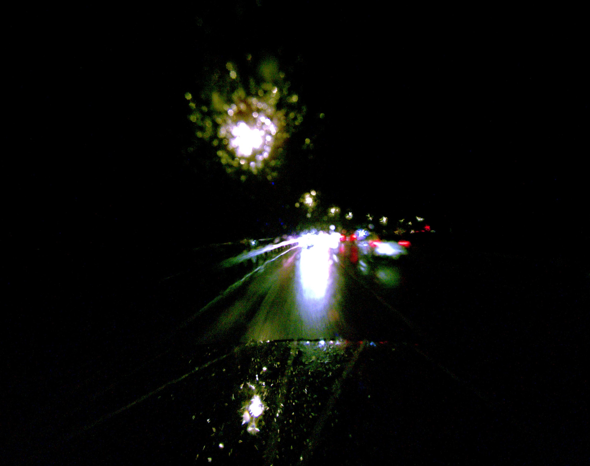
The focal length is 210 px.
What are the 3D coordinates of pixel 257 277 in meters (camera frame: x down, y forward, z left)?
(1.62, 8.06, 1.51)

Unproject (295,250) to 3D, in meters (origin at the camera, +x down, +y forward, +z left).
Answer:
(1.43, 19.69, 0.05)

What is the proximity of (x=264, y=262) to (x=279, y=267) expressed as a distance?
6.09ft

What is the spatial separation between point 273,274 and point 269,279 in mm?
935

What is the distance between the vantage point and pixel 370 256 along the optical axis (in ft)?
34.2

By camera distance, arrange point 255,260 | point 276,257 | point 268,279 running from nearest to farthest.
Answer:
point 268,279 → point 255,260 → point 276,257

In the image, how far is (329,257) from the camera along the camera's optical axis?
13889 millimetres

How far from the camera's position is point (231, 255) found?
15.0 m

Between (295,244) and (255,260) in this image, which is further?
(295,244)

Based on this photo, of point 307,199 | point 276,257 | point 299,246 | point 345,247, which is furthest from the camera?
point 307,199

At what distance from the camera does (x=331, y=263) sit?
11.3m

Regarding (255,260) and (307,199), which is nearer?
(255,260)

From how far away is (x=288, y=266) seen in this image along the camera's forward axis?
35.3 feet

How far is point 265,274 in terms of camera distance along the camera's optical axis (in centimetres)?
855

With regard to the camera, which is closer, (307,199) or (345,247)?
(345,247)

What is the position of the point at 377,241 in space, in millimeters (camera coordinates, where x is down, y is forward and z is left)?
(280, 9851, -3851)

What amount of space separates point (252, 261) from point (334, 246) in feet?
43.9

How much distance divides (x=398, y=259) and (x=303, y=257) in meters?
6.74

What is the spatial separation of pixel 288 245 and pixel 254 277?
15.2m

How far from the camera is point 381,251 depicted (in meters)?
9.24

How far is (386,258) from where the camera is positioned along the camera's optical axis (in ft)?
29.9

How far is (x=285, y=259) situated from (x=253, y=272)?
191 inches

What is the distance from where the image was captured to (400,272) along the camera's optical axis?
897 cm
